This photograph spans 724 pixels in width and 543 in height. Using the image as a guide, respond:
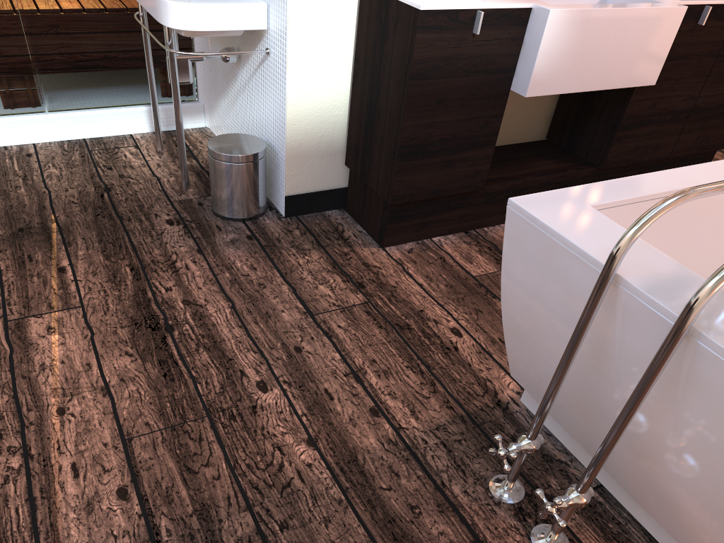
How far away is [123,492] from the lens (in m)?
1.43

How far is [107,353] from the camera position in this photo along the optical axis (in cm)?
178

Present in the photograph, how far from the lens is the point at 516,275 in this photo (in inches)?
54.0

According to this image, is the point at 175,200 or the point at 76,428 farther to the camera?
the point at 175,200

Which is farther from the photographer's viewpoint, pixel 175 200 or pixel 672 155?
pixel 672 155

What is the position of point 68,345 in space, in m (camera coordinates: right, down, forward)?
(-0.84, 0.14, 1.79)

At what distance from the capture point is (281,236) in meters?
2.37

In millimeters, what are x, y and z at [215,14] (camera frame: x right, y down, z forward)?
(-483, -929, 2063)

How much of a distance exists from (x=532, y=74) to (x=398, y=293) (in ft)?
2.74

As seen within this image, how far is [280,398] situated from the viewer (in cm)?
170

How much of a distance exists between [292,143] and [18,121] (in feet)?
4.46

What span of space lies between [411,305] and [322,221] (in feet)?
2.00

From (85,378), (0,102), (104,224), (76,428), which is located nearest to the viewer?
(76,428)

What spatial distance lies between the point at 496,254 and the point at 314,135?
0.82 m

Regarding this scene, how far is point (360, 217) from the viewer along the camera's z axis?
2480 mm

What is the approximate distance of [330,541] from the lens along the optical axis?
4.55 feet

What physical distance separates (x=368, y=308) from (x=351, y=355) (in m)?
0.24

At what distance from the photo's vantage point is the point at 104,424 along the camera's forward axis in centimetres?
158

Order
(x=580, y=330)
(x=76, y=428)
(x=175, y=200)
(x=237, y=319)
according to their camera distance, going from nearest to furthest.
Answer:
(x=580, y=330) → (x=76, y=428) → (x=237, y=319) → (x=175, y=200)

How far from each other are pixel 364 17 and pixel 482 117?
1.70 ft

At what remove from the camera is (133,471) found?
148cm

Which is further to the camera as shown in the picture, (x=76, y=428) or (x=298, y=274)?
(x=298, y=274)

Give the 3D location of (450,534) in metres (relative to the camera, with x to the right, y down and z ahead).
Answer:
(0.20, 0.54, 1.42)
